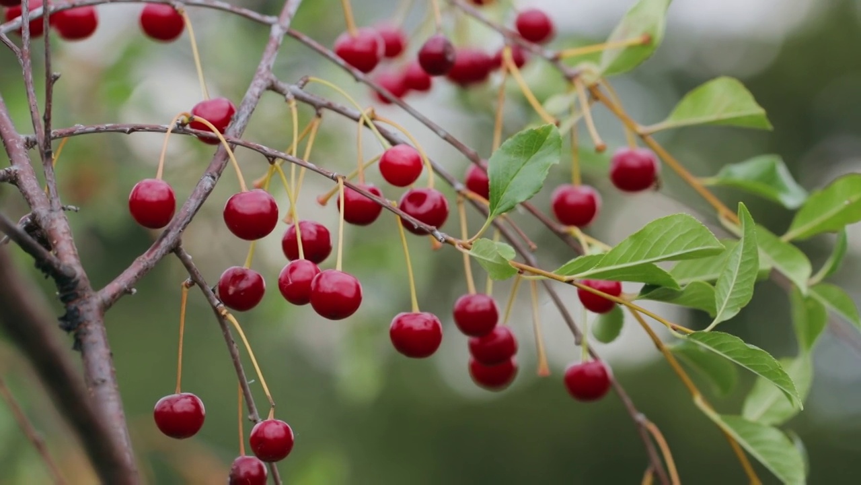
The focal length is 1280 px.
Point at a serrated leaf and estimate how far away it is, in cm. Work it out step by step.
Pixel: (716, 107)
Opposite edges: (646, 128), (759, 104)
Size in the image = sqrt((759 - 646)**2 + (128 - 104)**2) = 116 px
Physical size ~ 5.1 cm
Depth = focal length * physical size / size in the image = 1280 * 5.1 / 116 = 56.3 cm
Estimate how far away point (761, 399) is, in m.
0.56
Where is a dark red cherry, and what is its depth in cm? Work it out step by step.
Pixel: (179, 415)
Opposite edges: (153, 417), (206, 413)
Size in the image = sqrt((206 - 153)**2 + (417 - 413)**2) = 53 px
Physical size ~ 1.7 cm
Depth = focal length * physical size / size in the image = 1280 * 1.7 / 53 = 41.1 cm
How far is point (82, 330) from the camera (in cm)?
33.4
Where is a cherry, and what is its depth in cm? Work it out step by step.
Pixel: (335, 294)
Opposite edges: (311, 286), (360, 302)
Size in the image = sqrt((360 - 311)**2 + (302 - 286)**2) = 52 px
Physical size ~ 1.7 cm
Depth = focal length * physical size / size in the image = 1280 * 1.7 / 52 = 41.8 cm
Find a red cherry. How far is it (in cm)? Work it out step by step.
Pixel: (416, 334)
Opposite edges: (388, 331), (442, 337)
Size in the image = sqrt((442 - 388)**2 + (337 - 331)**2) = 54 px
Physical size ~ 1.9 cm
Depth = focal length * physical size / size in the image = 1280 * 1.9 / 54 = 45.0 cm
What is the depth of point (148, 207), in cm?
39.8
